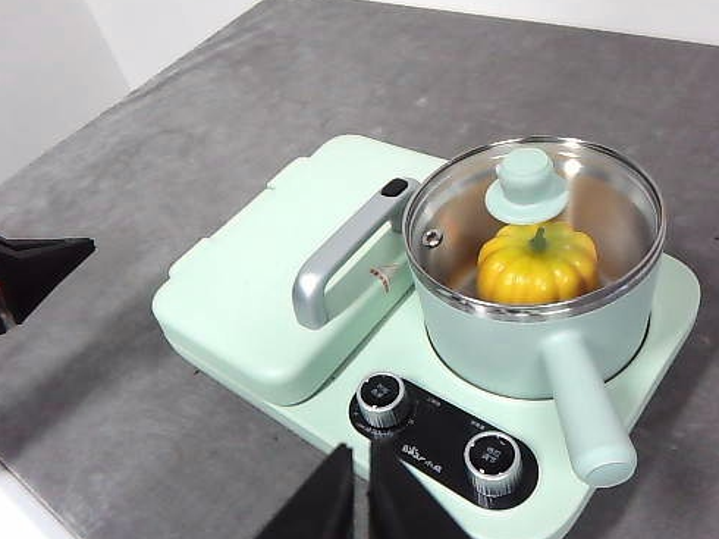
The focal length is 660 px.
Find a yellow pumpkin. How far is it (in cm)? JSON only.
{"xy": [543, 263], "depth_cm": 43.5}
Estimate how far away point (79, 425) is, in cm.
57.3
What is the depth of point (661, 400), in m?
0.470
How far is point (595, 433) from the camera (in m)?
0.334
